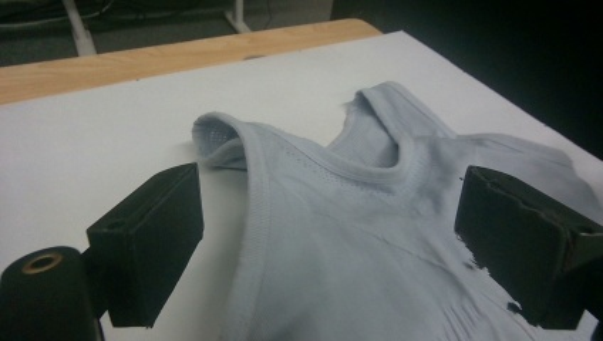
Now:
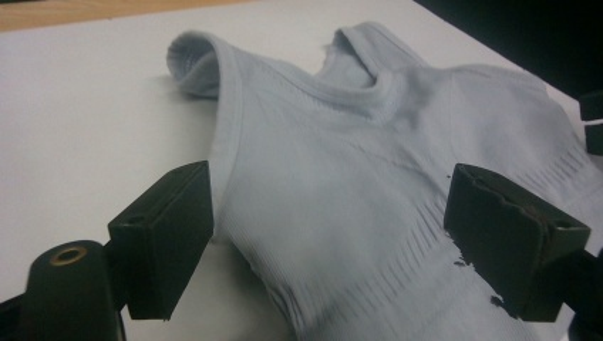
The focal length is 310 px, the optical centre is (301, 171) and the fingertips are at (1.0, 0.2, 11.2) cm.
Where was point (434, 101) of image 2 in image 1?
[457, 180]
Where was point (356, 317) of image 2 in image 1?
out of view
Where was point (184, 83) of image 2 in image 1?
[209, 159]
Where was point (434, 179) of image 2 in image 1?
[460, 279]
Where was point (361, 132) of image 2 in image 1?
[385, 221]
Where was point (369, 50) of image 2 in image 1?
[389, 112]
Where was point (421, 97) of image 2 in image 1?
[444, 174]
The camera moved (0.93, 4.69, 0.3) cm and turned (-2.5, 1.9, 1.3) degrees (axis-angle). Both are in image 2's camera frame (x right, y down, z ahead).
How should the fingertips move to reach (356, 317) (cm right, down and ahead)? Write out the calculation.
Match in image 1: out of view, so can't triangulate
Depth ≈ 14.8 cm
Right of the camera = (x - centre x) * depth / focal length = (356 - 301) * 14.8 / 310 = 2.6 cm
Down from the camera = (y - centre y) * depth / focal length = (317 - 171) * 14.8 / 310 = 7.0 cm
From the fingertips = (right, down, depth) - fingertips = (2.6, 7.0, 14.8) - (1.0, 0.2, 11.2) = (1.6, 6.8, 3.6) cm
Between the fingers? no
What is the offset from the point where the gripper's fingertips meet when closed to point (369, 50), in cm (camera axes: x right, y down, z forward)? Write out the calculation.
Match in image 1: (389, 112)
Lens distortion: small
Without the rotation = (389, 112) rotated by (2.5, -1.9, -1.3) degrees = (377, 97)
Shift in y = 97 - 50 = 47 px
Pixels from centre = 97 - 171 = -74 px
Depth = (focal length * move down - pixels from centre * move ahead) / shift = (310 * 4.69 - (-74) * 0.3) / 47 = (1453.9 - (-22.2)) / 47 = 1476.1 / 47 = 31.4 cm
Right of the camera = (x - centre x) * depth / focal length = (369 - 301) * 31.4 / 310 = 6.9 cm
Down from the camera = (y - centre y) * depth / focal length = (50 - 171) * 31.4 / 310 = -12.3 cm
From the fingertips = (right, down, depth) - fingertips = (6.9, -12.3, 31.4) - (1.0, 0.2, 11.2) = (5.9, -12.5, 20.2) cm
Between the fingers? no
